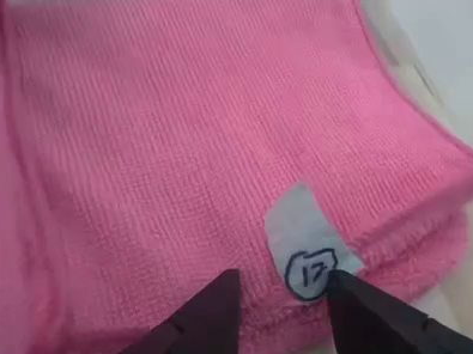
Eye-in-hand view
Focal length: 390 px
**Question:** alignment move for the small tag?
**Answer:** 0.7 centimeters right; 0.6 centimeters up.

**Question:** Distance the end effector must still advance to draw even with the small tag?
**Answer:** 0.9 centimeters.

